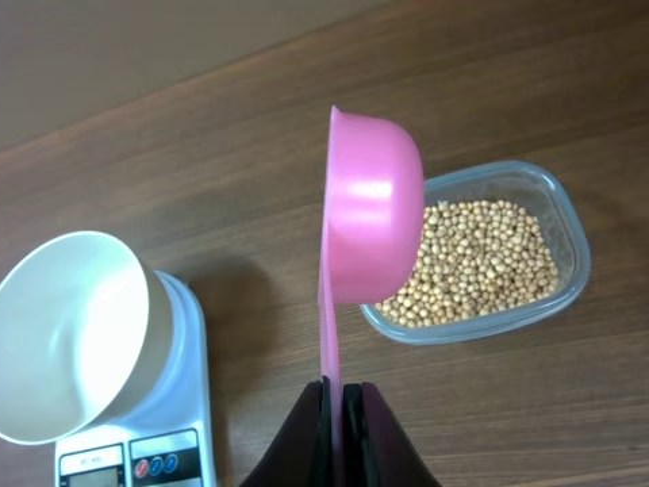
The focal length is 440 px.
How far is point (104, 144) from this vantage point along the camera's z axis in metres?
0.575

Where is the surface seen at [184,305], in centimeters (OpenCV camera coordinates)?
(-12.9, 5.7, 41.3)

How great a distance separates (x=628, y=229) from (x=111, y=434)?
0.473 m

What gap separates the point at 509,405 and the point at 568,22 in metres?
0.379

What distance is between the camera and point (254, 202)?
0.467 meters

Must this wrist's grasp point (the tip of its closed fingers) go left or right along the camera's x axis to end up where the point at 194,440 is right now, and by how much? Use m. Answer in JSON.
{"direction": "left", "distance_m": 0.113}

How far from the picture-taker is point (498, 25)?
45.6 cm

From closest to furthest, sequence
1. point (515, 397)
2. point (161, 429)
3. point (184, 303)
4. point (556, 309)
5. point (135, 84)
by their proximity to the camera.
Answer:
point (556, 309), point (515, 397), point (161, 429), point (184, 303), point (135, 84)

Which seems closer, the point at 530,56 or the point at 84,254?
the point at 84,254

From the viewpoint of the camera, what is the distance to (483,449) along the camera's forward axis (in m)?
0.319

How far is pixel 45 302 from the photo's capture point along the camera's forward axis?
0.406 meters

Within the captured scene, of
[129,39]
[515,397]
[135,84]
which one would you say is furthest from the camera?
[135,84]

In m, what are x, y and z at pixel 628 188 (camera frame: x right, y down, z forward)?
(0.255, -0.046, 0.354)

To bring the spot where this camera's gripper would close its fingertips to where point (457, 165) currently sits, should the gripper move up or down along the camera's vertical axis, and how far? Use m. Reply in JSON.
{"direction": "up", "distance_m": 0.108}

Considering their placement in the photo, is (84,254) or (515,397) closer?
(515,397)

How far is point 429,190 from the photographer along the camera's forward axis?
0.332m

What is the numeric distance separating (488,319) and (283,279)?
0.665 ft

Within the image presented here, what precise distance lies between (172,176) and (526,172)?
15.15 inches

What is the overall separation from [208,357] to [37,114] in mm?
422

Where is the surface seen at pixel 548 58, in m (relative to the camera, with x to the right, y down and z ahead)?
(0.223, -0.184, 0.423)

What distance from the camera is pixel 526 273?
0.324 meters

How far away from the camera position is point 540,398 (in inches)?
12.59

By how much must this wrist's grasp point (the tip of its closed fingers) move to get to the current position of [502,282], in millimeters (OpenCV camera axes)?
(129, -6, 227)

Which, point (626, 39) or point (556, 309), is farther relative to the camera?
point (626, 39)

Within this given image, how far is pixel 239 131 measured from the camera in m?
0.510

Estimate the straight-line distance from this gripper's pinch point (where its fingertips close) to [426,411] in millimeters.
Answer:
276

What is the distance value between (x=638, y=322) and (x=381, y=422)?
1.100ft
